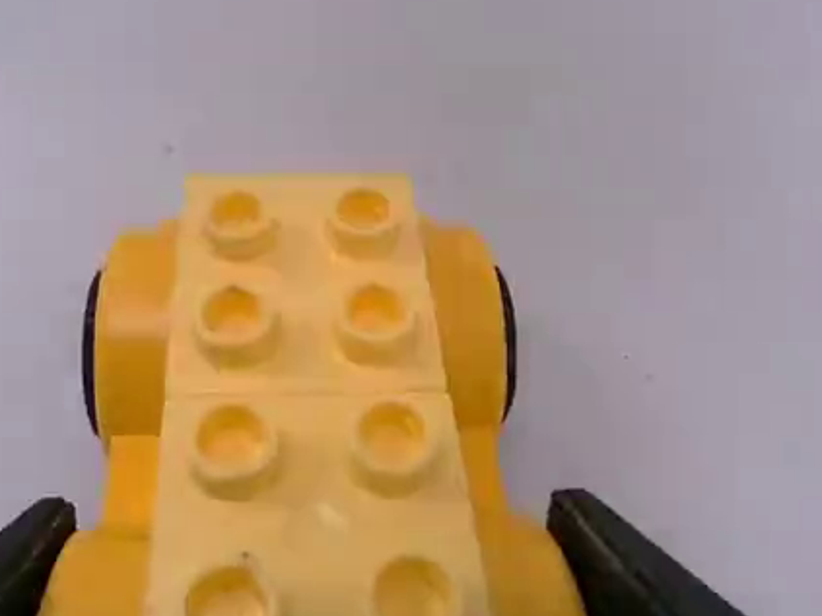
**Question:** My camera shows the yellow car at (304, 387); should I move up or down in this frame to point straight at it?
**Answer:** up

